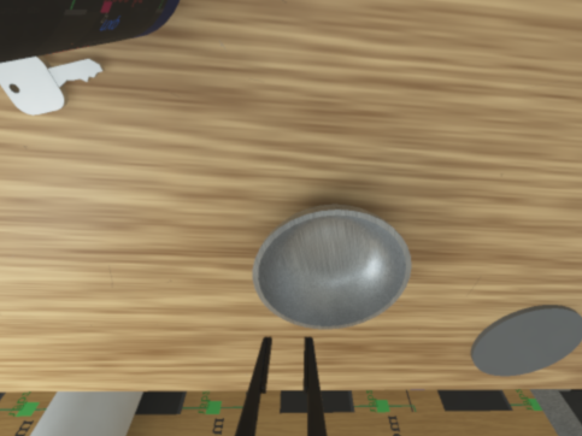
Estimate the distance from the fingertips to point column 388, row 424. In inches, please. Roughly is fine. approximately 16 in
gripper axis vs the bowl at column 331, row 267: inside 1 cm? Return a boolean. false
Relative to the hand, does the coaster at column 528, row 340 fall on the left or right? right
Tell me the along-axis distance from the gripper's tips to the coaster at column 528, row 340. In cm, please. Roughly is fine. approximately 7 cm
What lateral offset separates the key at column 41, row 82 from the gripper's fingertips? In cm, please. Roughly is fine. left 10 cm
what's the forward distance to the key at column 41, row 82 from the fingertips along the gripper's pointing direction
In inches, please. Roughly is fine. approximately 2 in
